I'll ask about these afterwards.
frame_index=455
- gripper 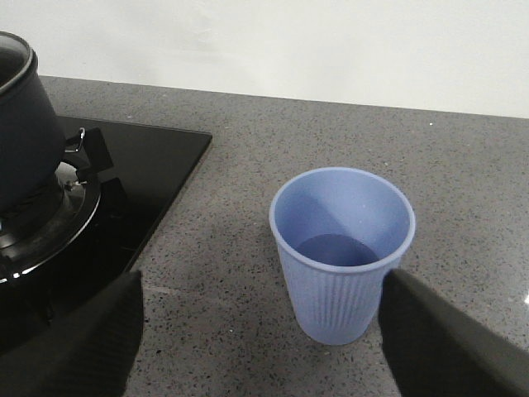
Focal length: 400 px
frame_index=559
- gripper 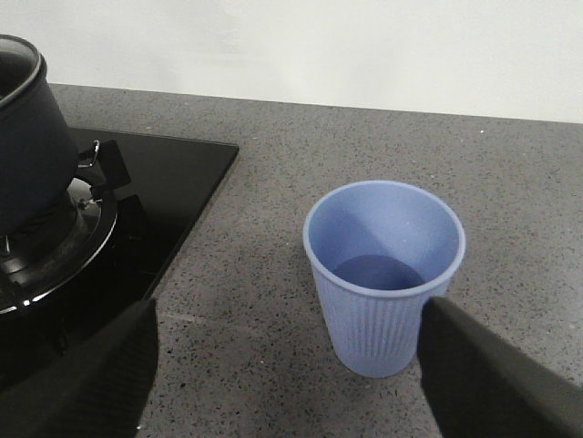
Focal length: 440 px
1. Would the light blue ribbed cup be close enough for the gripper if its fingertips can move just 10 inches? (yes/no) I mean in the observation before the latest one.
yes
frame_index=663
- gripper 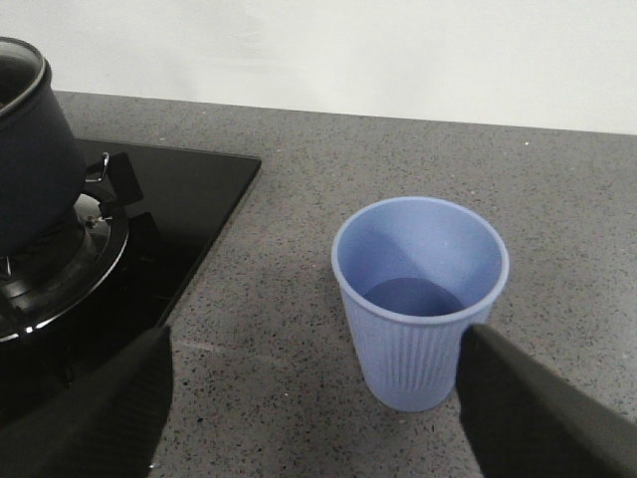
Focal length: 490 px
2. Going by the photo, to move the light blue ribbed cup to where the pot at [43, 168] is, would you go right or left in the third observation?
left
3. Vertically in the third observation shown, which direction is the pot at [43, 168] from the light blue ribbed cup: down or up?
up
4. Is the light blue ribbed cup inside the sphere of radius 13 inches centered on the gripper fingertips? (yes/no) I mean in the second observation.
yes
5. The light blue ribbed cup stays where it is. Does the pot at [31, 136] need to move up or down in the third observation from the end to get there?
down
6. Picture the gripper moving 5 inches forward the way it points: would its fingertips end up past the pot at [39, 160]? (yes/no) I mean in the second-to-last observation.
no
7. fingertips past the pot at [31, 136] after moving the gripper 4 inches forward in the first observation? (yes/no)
no
